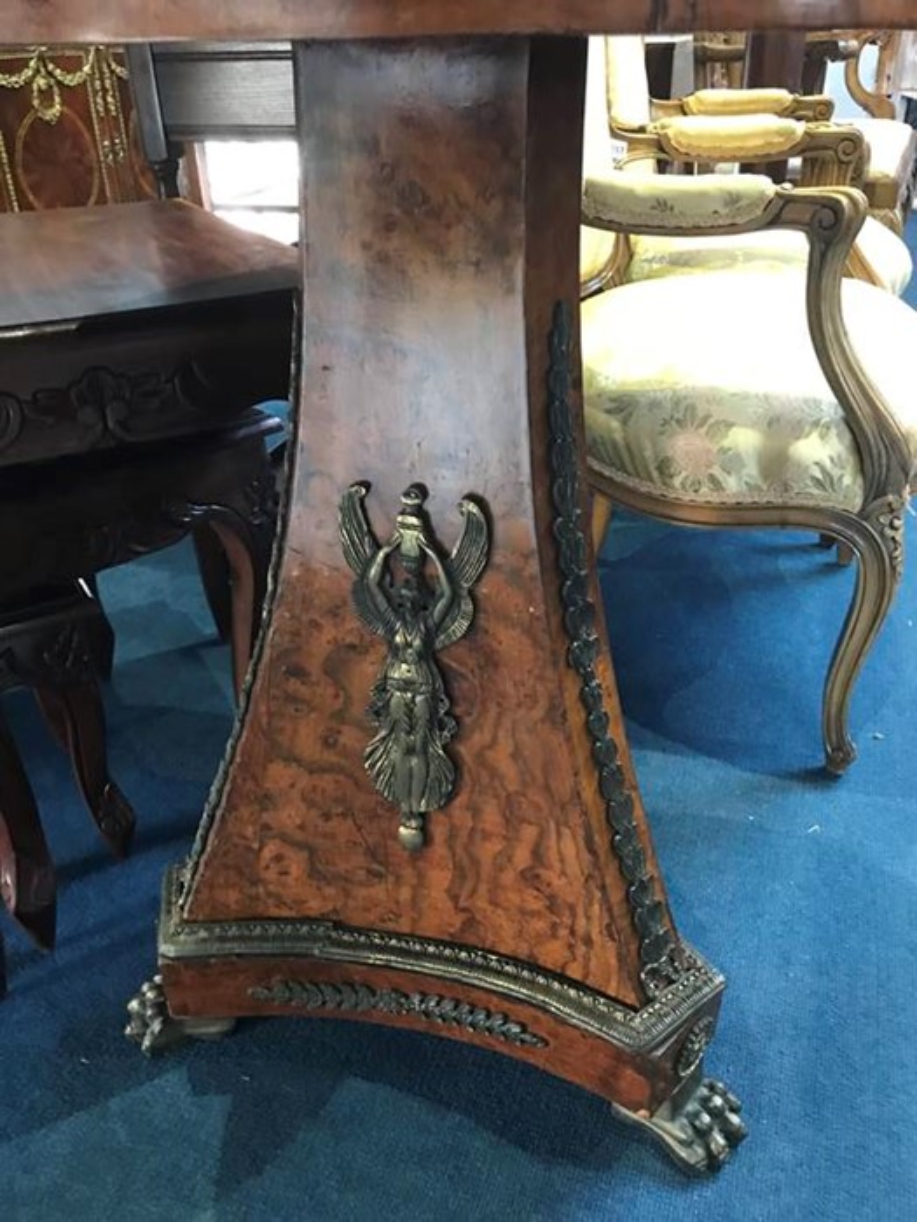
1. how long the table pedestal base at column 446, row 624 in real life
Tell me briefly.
Roughly 2.3 feet at its longest.
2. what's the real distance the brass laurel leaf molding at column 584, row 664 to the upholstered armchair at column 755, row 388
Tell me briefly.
About 1.6 feet, straight-line.
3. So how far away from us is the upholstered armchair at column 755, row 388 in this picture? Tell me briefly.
Estimated at 5.2 feet.
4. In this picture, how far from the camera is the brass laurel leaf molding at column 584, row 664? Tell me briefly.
Around 3.9 feet.
